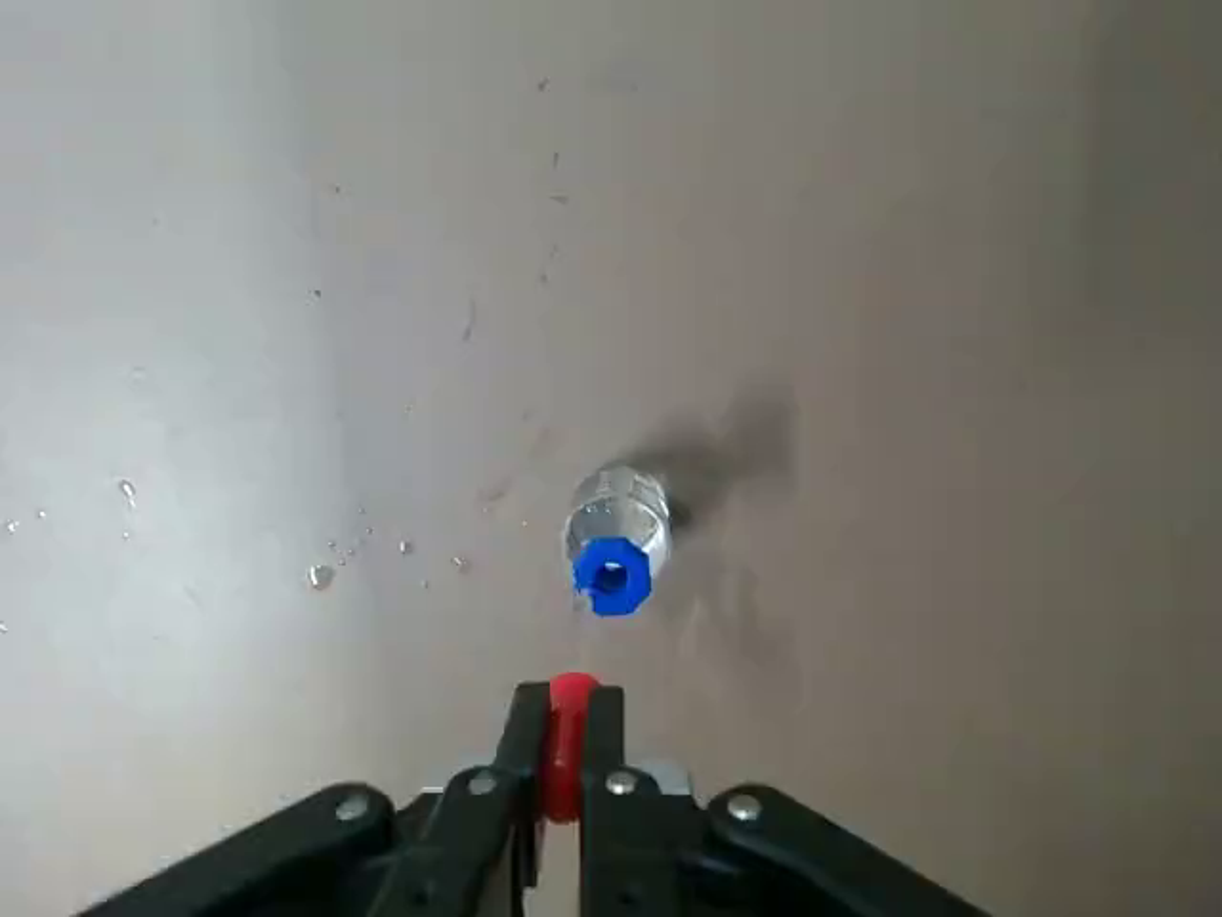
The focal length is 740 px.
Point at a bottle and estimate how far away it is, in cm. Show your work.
Location: (617, 530)
Edge pixels: (564, 539), (671, 539)
Size in pixels = 671 − 564 = 107 px
Actual size ≈ 5.5 cm
Distance from the camera = focal length × actual size ÷ size in pixels = 740 × 5.5 ÷ 107 = 38.0 cm
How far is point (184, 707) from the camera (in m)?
0.469
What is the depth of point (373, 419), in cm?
41.9
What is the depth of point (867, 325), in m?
0.400
